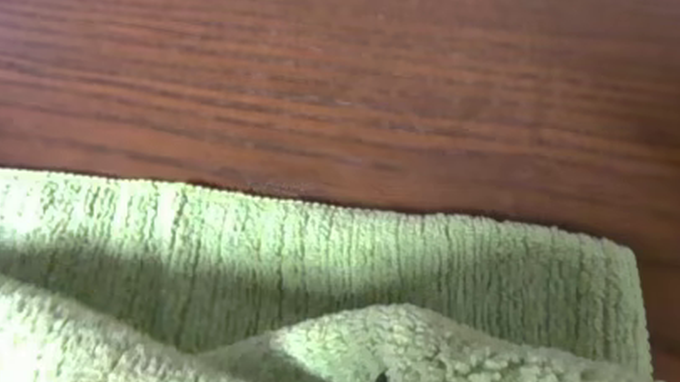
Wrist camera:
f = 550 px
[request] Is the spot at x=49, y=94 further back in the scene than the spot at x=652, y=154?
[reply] Yes
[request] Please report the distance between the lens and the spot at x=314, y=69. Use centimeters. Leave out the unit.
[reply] 20.1
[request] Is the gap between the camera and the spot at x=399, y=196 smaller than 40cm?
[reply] Yes
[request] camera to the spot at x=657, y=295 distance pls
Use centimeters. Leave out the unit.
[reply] 15.2
